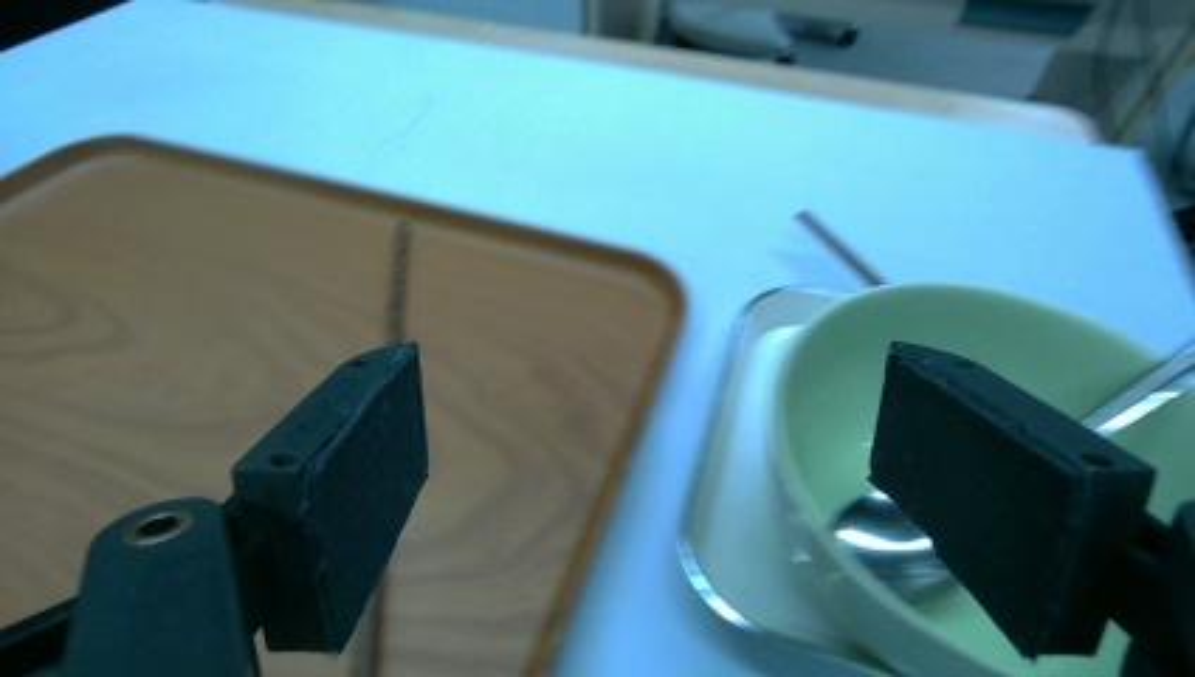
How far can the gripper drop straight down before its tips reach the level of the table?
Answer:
4.3 inches
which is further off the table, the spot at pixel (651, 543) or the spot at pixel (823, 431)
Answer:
The spot at pixel (823, 431)
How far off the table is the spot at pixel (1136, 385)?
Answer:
2.4 inches
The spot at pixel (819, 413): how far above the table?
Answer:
1.4 inches
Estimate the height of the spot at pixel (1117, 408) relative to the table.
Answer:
2.2 inches
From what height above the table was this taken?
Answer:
7.7 inches
